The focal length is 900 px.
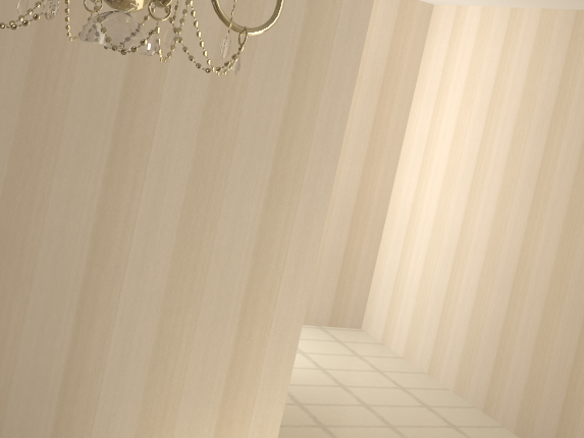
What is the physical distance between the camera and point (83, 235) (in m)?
3.27

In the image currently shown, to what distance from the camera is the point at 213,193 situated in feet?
11.3

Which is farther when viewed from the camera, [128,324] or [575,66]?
[575,66]

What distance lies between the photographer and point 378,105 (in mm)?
6535

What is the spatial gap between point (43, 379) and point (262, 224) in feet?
3.14

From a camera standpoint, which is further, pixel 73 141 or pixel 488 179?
pixel 488 179

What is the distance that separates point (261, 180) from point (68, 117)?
0.76 meters

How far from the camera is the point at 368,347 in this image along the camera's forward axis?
644 cm

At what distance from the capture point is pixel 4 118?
3.07 meters

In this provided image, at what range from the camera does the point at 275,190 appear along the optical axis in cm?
354

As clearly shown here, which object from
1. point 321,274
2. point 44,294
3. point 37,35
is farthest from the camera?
point 321,274

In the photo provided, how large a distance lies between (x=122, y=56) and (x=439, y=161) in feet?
11.4

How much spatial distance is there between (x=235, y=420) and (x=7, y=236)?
1.17m

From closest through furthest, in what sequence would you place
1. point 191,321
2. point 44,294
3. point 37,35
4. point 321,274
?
point 37,35
point 44,294
point 191,321
point 321,274

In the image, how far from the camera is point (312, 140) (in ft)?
11.7

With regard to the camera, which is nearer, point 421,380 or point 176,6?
point 176,6

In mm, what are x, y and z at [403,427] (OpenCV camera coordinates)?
(613, 1140, 5020)

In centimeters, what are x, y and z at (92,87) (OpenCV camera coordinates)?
(-69, -46, 316)

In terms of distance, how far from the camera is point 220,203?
136 inches

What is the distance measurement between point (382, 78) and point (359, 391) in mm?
2305

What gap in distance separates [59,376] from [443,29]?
4.06 meters

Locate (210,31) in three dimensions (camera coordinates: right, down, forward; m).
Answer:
(-0.30, -0.68, 3.29)

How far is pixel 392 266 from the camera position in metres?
6.62
